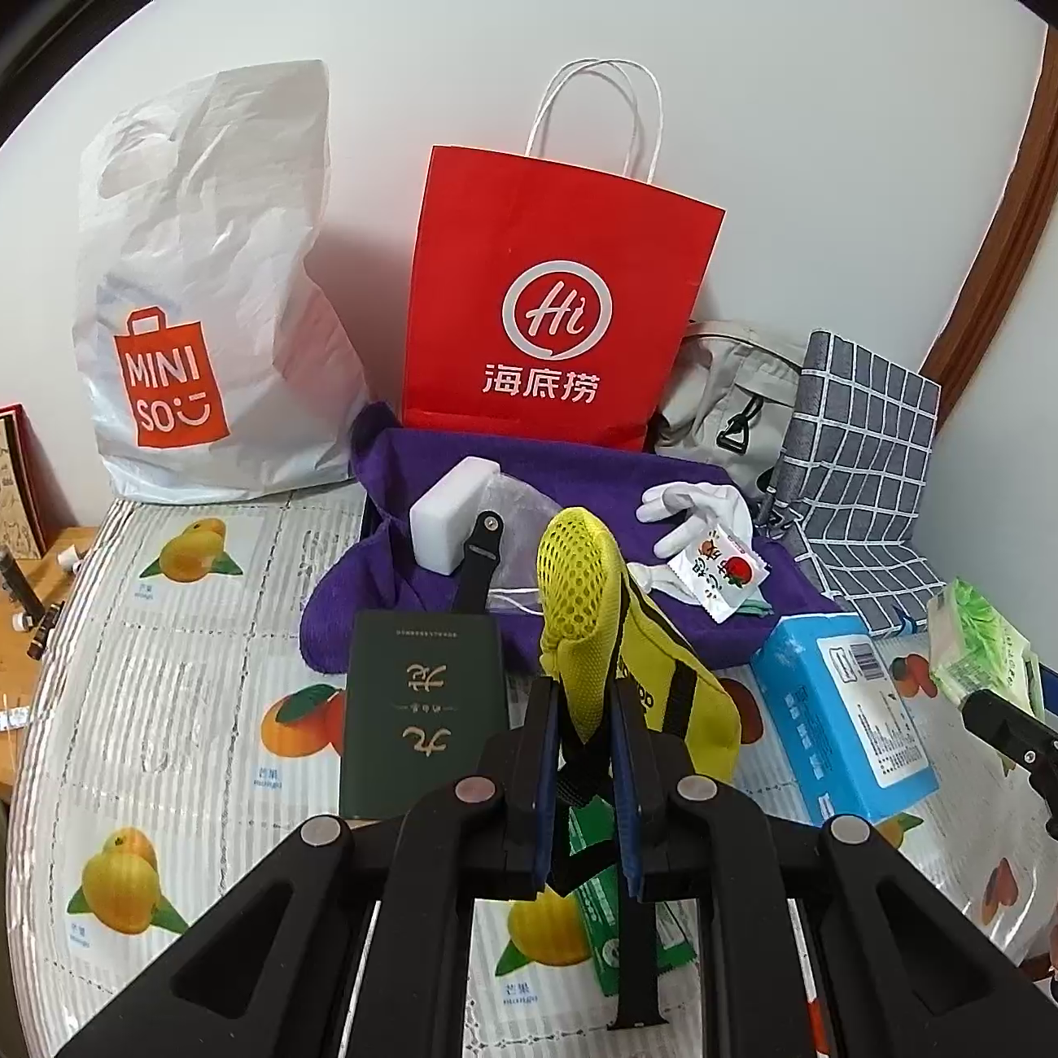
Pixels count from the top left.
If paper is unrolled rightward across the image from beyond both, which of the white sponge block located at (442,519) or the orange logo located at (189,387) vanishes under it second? the white sponge block
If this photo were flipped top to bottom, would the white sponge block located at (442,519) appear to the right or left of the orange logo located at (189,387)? right
